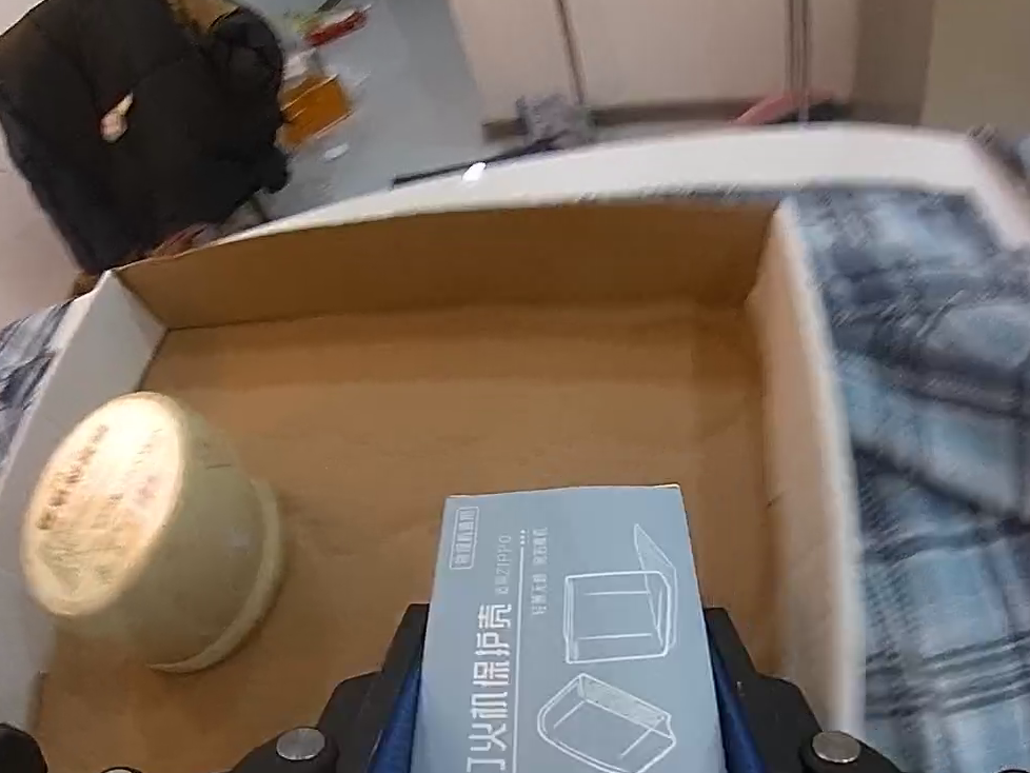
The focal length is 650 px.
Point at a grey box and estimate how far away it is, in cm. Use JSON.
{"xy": [565, 719], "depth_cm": 9.0}
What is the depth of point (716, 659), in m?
0.098
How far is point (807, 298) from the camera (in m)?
0.134
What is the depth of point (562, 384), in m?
0.182
